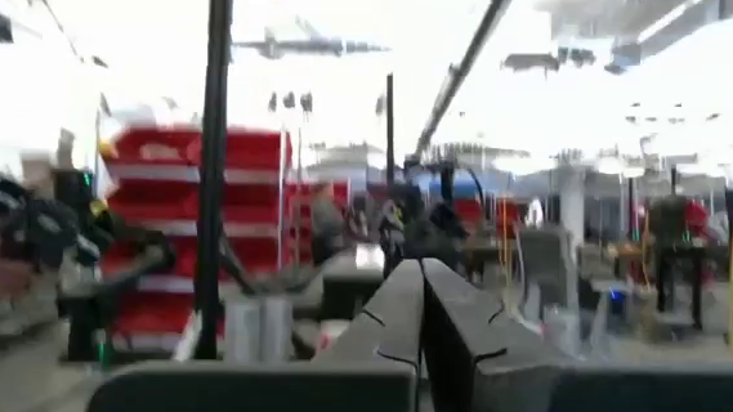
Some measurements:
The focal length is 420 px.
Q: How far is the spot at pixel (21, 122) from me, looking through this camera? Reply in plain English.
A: The distance between the lens and the spot at pixel (21, 122) is 352.4 centimeters.
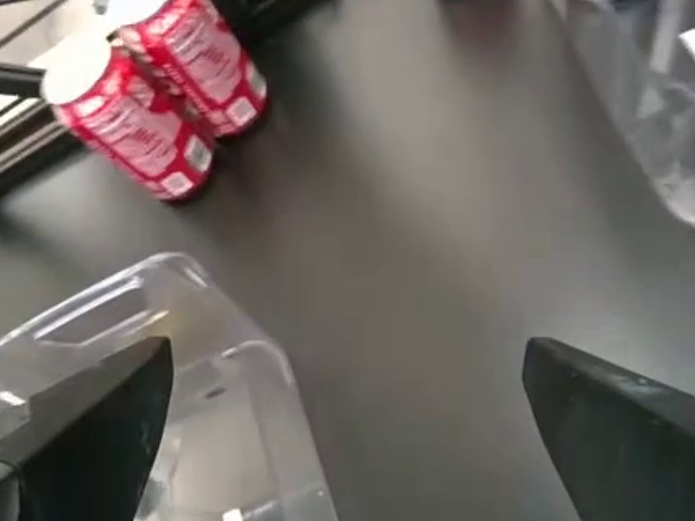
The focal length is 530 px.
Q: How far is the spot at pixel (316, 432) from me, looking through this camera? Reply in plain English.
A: The distance between the lens and the spot at pixel (316, 432) is 30.8 centimeters.
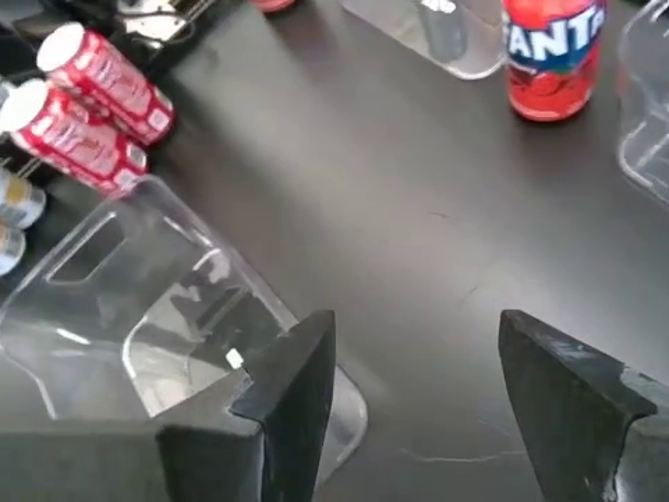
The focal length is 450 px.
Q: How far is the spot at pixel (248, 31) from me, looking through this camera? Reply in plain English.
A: The distance between the lens and the spot at pixel (248, 31) is 56.2 centimeters.
